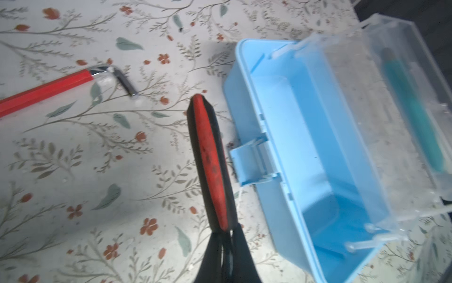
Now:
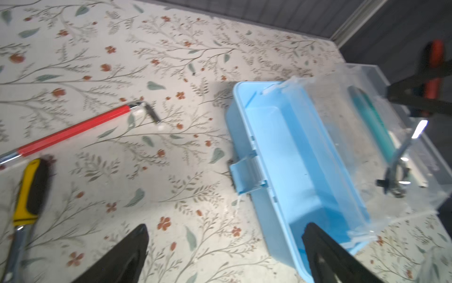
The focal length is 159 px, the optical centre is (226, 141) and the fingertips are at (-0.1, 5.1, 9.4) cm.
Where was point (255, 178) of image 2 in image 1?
[264, 169]
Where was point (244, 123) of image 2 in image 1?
[251, 97]
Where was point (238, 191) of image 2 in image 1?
[241, 181]
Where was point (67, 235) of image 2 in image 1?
[11, 253]
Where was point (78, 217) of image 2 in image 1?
[27, 229]
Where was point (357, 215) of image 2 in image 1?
[383, 208]
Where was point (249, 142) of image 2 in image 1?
[257, 122]
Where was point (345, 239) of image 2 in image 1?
[360, 232]
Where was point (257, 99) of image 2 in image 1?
[265, 65]
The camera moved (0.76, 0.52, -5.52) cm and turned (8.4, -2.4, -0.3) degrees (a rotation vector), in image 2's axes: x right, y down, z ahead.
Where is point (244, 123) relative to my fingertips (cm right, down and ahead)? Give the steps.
Match in image 1: (251, 97)
Lens distortion: small
With the camera's turn undone = (251, 97) rotated by (-8.4, 2.4, 0.3) degrees = (257, 121)
Parallax in x = 257 - 244 = 13 px
Pixels from centre = 257 - 226 = 31 px
Depth = (focal length * move right - pixels from centre * move ahead) / parallax = (159 * 0.76 - 31 * (-5.52)) / 13 = (120.84 - (-171.12)) / 13 = 291.96 / 13 = 22.5 cm
Right of the camera ≈ 2.6 cm
Down from the camera ≈ -2.4 cm
Offset = (right, down, depth) - fingertips = (2.6, -2.4, 22.5) - (-0.1, 5.1, 9.4) = (2.7, -7.5, 13.1) cm
If I closed now, would that point be between the fingertips? no
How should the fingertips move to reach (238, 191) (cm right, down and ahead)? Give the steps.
Match in image 1: (241, 181)
Lens distortion: small, but non-square pixels can throw off triangulation
Depth by eye ≈ 25.2 cm
Right of the camera ≈ 2.0 cm
Down from the camera ≈ 7.4 cm
Offset = (right, down, depth) - fingertips = (2.0, 7.4, 25.2) - (-0.1, 5.1, 9.4) = (2.1, 2.3, 15.8) cm
If I closed now, would that point be between the fingertips? no
